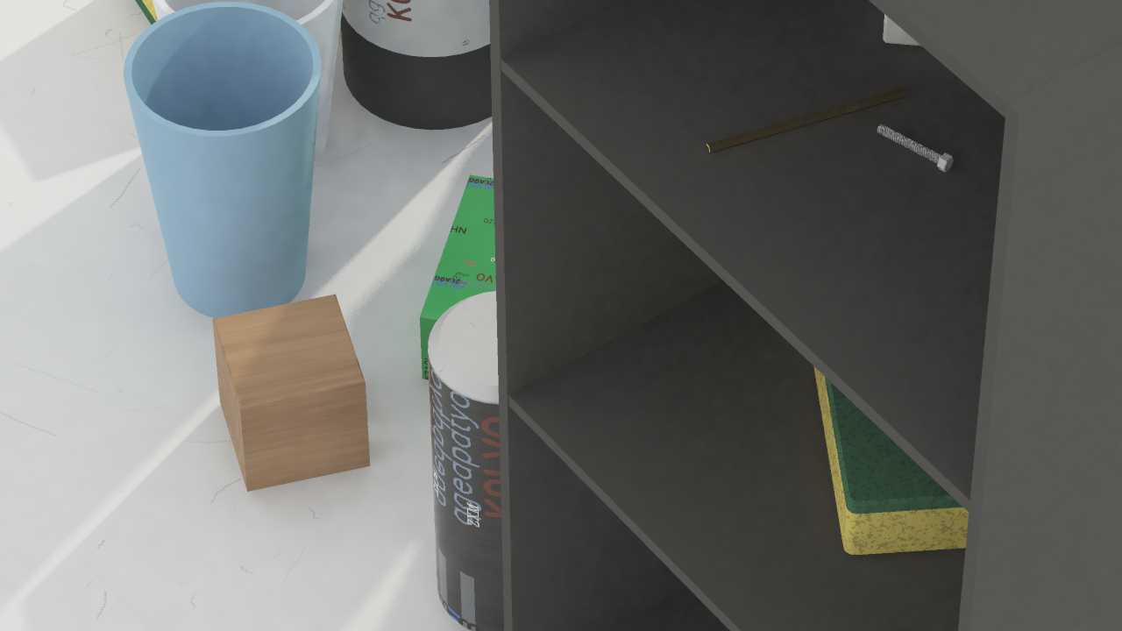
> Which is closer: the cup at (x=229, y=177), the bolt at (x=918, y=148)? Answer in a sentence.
It's the bolt.
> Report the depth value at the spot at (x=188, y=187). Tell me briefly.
About 5 feet from the camera.
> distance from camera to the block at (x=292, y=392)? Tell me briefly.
Roughly 5 feet.
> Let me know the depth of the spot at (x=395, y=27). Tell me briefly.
Approximately 6 feet.
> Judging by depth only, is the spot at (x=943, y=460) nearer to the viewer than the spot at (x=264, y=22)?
yes
